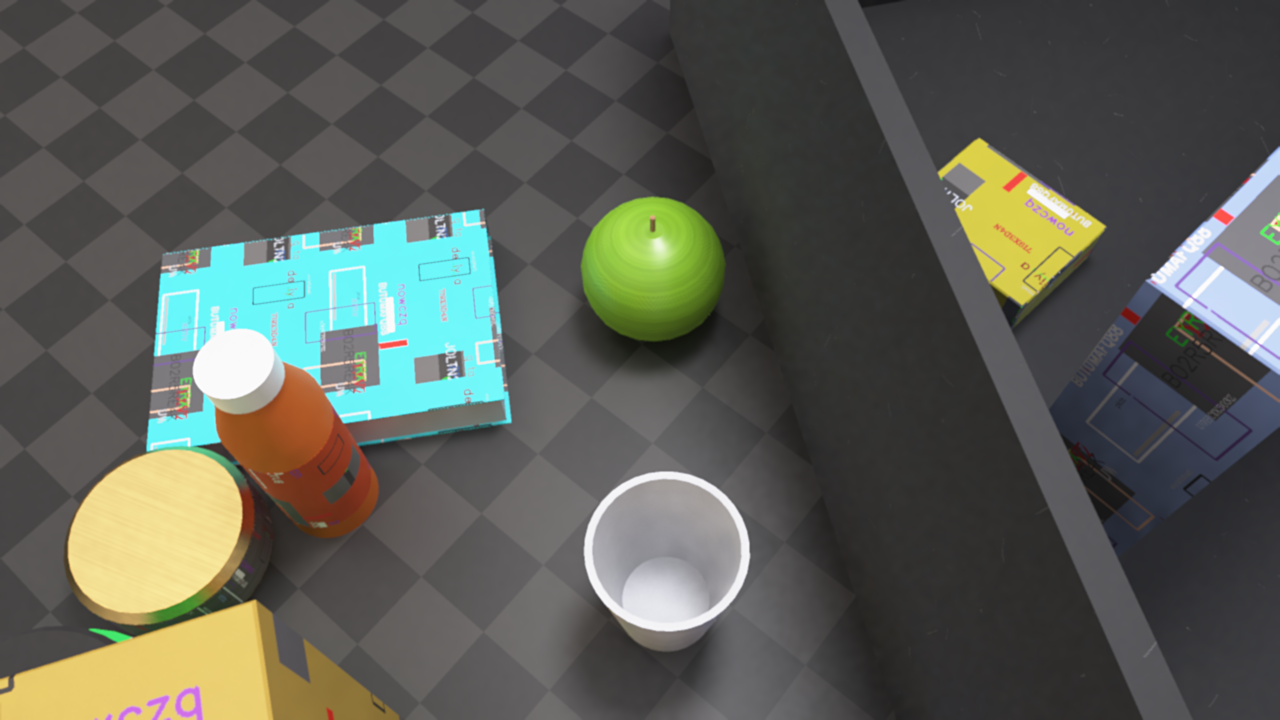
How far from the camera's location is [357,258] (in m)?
0.539

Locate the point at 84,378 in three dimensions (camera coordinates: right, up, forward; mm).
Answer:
(-293, -10, 538)

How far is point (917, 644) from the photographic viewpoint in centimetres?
39.6

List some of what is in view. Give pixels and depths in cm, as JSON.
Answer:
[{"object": "bottle", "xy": [286, 434], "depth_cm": 40.7}, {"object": "can", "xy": [168, 540], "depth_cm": 45.7}]

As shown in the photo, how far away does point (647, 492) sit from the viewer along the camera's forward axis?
43.0 cm

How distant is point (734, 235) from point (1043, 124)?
0.202m

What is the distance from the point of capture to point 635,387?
52.9 cm

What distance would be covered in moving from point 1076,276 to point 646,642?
12.17 inches

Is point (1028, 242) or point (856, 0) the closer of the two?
point (856, 0)

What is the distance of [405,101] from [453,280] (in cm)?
16.0

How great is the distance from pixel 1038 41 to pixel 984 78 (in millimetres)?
49

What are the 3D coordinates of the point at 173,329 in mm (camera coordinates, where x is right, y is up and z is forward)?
(-238, 16, 519)

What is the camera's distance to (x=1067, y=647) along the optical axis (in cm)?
26.8

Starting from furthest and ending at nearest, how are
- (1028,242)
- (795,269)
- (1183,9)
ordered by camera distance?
(1183,9)
(1028,242)
(795,269)

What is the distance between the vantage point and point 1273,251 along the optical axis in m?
0.303

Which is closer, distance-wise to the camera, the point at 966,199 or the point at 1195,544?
the point at 1195,544

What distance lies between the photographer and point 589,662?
0.462m

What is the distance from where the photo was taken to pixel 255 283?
532 millimetres
